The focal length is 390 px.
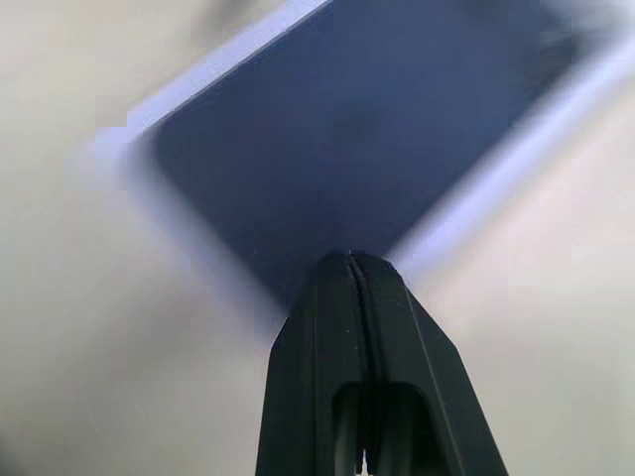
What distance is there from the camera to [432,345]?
6.5cm

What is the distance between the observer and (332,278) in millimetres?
77

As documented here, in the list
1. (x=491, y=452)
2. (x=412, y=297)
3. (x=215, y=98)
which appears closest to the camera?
(x=491, y=452)

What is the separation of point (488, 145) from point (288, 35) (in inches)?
2.85

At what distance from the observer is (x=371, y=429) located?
2.47 inches

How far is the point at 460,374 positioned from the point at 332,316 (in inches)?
0.89

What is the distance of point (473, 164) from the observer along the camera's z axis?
4.91 inches

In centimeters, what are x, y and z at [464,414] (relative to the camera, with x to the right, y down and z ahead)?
(2.2, 2.6, 5.7)

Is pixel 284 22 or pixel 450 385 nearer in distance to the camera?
pixel 450 385

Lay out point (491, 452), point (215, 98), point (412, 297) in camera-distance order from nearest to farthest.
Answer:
point (491, 452), point (412, 297), point (215, 98)

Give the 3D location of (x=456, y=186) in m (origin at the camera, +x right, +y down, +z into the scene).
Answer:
(0.045, -0.016, 0.122)

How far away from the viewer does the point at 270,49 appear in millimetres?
115

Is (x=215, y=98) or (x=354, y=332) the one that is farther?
(x=215, y=98)

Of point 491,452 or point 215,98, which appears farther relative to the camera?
point 215,98

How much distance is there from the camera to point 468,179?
0.123m

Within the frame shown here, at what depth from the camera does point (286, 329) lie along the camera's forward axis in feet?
0.234

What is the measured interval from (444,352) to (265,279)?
0.050 m

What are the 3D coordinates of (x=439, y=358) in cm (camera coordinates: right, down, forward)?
(2.1, 2.0, 6.3)

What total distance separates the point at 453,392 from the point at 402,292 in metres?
0.020

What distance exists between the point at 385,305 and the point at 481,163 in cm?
7.9

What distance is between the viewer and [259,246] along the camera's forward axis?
10.2cm

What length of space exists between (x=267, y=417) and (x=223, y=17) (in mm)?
136

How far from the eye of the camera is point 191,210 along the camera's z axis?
108 mm
